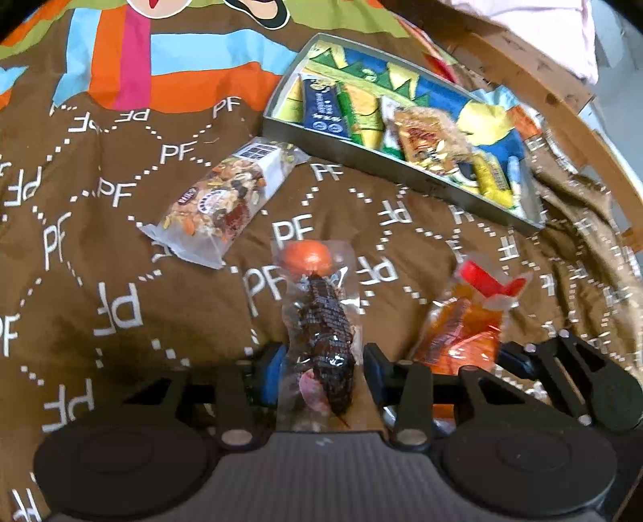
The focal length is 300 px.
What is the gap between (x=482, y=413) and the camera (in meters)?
0.064

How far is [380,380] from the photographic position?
101 mm

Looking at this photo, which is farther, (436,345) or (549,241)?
(549,241)

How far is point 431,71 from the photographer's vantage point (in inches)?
15.70

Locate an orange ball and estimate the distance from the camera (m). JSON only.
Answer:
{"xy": [307, 256], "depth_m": 0.192}

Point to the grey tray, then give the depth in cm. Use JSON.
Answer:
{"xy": [402, 176], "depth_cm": 28.1}

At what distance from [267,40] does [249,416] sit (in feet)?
1.392

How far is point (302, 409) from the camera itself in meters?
0.128

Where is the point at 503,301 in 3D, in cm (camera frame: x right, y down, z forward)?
(11.5, 1.5, 16.7)

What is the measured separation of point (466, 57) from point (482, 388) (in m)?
0.786

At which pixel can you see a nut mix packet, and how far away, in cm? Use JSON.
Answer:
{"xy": [225, 200], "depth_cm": 16.9}

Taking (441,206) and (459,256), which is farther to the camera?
(441,206)

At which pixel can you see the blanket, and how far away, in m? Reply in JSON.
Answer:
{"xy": [100, 281], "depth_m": 0.121}

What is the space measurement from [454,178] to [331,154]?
162mm

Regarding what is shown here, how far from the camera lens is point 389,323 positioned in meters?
0.202

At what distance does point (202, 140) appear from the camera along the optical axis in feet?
0.758

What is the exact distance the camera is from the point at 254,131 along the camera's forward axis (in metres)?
0.256

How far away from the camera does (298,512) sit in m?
0.039

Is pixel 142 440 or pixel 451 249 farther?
pixel 451 249

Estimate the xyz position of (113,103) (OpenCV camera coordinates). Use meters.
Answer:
(-0.216, -0.179, 0.206)

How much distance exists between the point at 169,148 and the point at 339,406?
24.1cm

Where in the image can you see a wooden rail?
(563,96)
